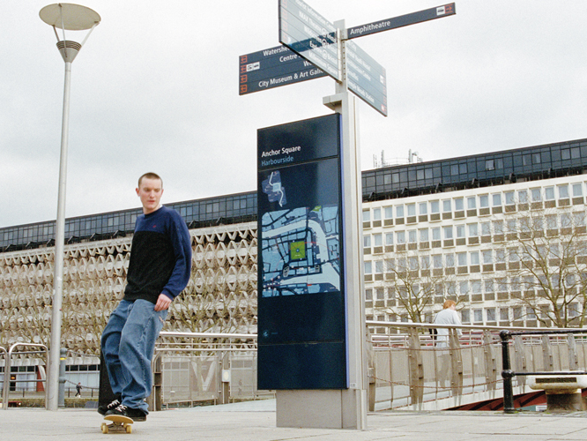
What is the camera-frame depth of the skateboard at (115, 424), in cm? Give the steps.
Edges: (101, 424), (132, 423)
Physical span across the view ≈ 22.9 cm
Apparent span = √((132 - 101)² + (424 - 423)²) = 31 px
Focal length ≈ 790 px
Distance = focal length · physical span / apparent span = 790 · 22.9 / 31 = 583.6 cm
